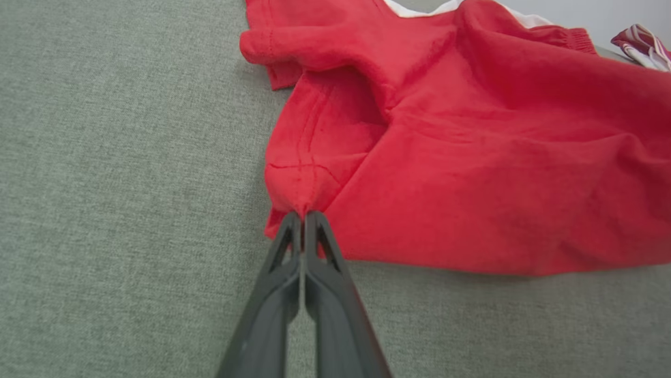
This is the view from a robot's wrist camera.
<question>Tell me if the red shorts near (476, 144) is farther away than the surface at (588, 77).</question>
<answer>nope</answer>
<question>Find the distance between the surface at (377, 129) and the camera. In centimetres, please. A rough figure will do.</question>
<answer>19</answer>
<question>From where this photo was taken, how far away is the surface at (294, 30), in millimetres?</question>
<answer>194</answer>
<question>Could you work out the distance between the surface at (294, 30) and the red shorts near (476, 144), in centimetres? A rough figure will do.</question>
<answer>12</answer>
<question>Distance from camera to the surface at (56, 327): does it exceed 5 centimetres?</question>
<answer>yep</answer>
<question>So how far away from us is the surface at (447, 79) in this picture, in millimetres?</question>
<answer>224</answer>
